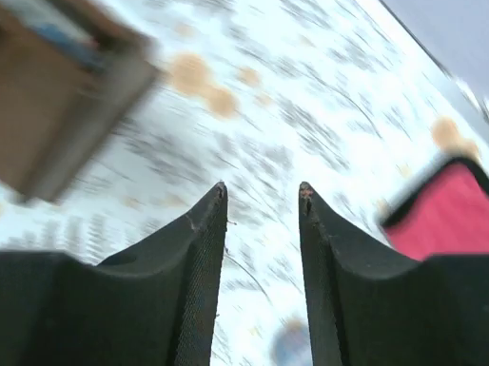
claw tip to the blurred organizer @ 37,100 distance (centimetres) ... 18.2
